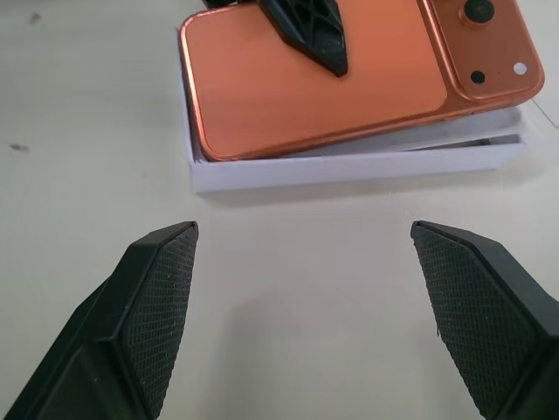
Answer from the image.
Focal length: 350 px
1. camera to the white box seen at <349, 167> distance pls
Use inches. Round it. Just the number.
6
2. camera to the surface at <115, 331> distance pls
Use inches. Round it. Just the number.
2
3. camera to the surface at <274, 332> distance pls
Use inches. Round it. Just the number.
5
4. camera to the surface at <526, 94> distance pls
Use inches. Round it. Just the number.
6
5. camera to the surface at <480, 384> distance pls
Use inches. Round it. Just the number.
3
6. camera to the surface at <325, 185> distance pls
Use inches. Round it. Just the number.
7
